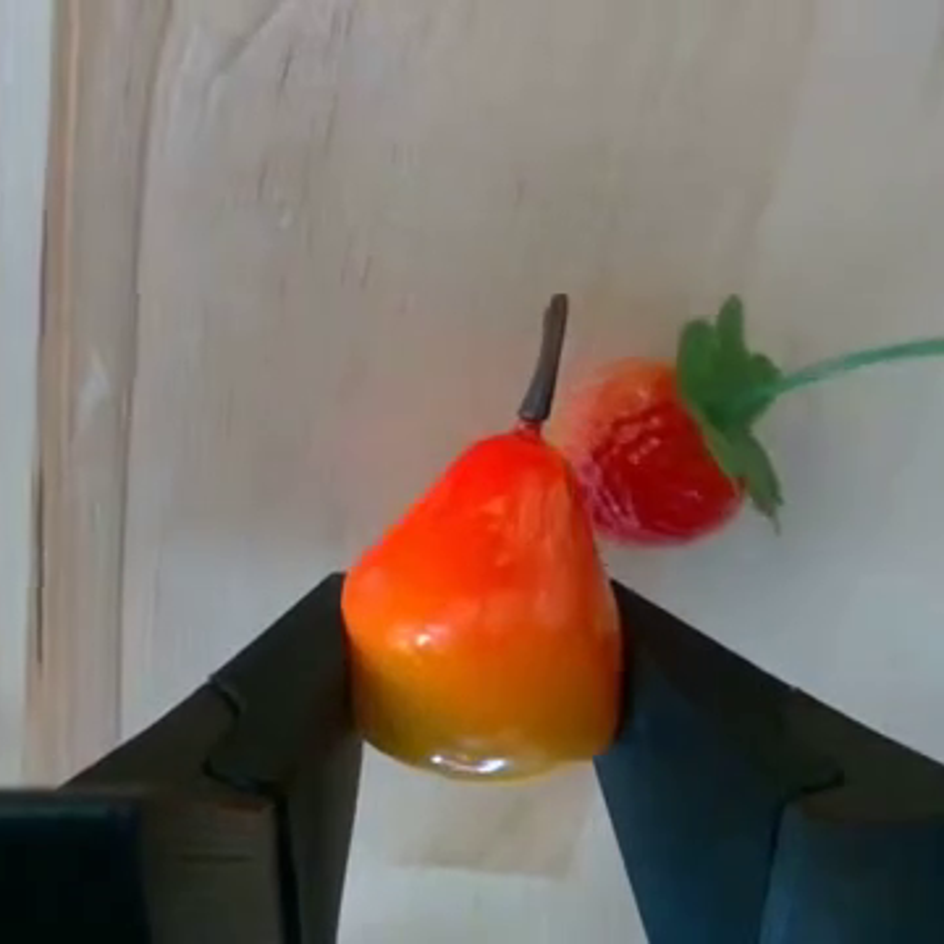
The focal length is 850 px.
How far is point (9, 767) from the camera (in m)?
0.127
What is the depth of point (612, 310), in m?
0.110
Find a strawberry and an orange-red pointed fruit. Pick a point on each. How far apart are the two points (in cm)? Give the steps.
Strawberry: pixel (654, 431), depth ≈ 9.4 cm
Orange-red pointed fruit: pixel (478, 604), depth ≈ 8.1 cm
Offset in the image plane ≈ 2.7 cm
Depth offset = 9.4 - 8.1 = 1.3 cm
Distance = √(offset in the image plane² + depth offset²) = √(2.7² + 1.3²) = 3.0 cm
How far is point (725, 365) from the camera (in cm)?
10.3
